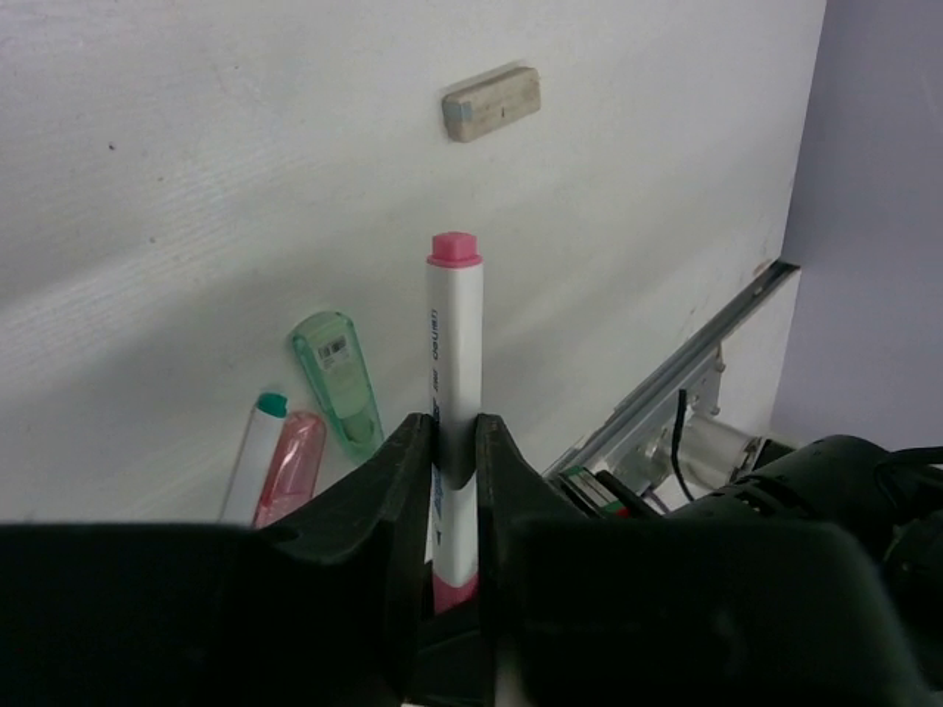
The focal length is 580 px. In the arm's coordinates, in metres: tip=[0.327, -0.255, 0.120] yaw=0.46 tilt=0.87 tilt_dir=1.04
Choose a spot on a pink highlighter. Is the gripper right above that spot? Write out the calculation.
Pink highlighter: at (296, 460)
Where the gripper would land: (452, 424)
Gap right in the picture ≈ 0.008 m (as if seen from straight overhead; perspective puts the point's pixel left of the landing spot)
Gap up in the picture ≈ -0.076 m
Picture right, in the arm's axes = (cos(yaw), sin(yaw)) = (cos(0.46), sin(0.46)) = (0.896, 0.444)
Picture up, in the arm's axes = (-sin(yaw), cos(yaw)) = (-0.444, 0.896)
Move = gap right × picture right + gap up × picture up = 0.008 × (0.896, 0.444) + (-0.076) × (-0.444, 0.896) = (0.041, -0.065) m
Goal = tip + move = (0.327, -0.255) + (0.041, -0.065) = (0.368, -0.320) m
Length of the move = √(0.041² + (-0.065)²) = 0.077 m
Lined up (within 0.02 m)? 0.077 ≥ 0.02, so no
